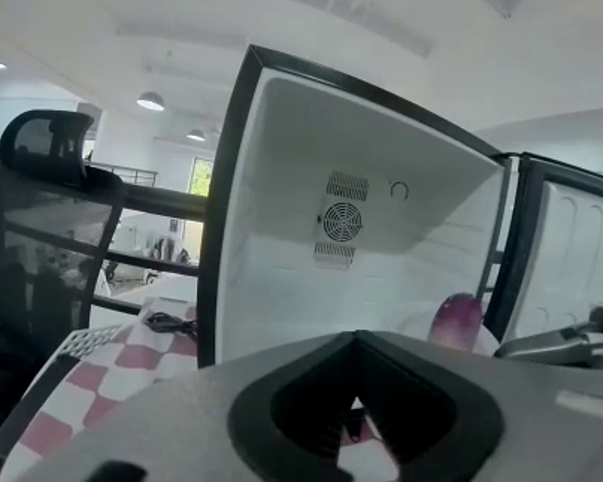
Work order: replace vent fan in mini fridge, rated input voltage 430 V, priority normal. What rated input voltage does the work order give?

430 V

Relative to the camera, is the eggplant near column 457, row 321 nearer than the surface at column 536, row 346?

No.

How far is the surface at column 450, row 30 from where the picture was taken? Roughly is fine.

It's 1771 millimetres away.

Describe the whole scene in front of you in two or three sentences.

You are facing an open, dark-framed compartment with a white interior and a round vent on its back wall, and a purple object sits near the opening. It stands on a surface covered with a red and white checkered cloth, with a black mesh office chair to the left. Behind it is a bright room with white walls and hanging lamps.

Check whether the distance from the camera to the surface at column 500, row 326 exceeds 180 millimetres.

Yes.

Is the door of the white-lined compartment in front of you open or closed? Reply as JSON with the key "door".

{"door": "open"}

What's the range from the camera to the surface at column 375, row 35? Roughly is fine.

Approximately 2296 millimetres.

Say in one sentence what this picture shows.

A small fridge-like box with a white interior stands open on a checkered cloth, with a purple eggplant-like object near its opening and part of a gripper in the foreground.

